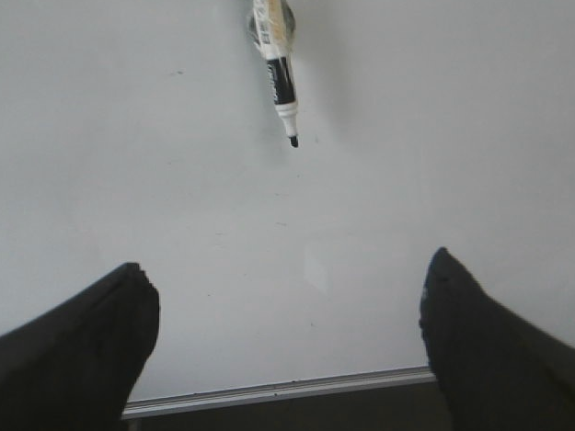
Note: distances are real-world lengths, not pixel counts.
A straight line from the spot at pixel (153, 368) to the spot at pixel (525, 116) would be three hundred fifty-five millimetres long.
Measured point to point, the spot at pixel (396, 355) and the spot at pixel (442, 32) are two hundred seventy millimetres apart.
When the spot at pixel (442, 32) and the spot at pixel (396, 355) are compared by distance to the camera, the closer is the spot at pixel (442, 32).
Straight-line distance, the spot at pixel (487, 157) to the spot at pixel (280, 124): one hundred fifty-four millimetres.
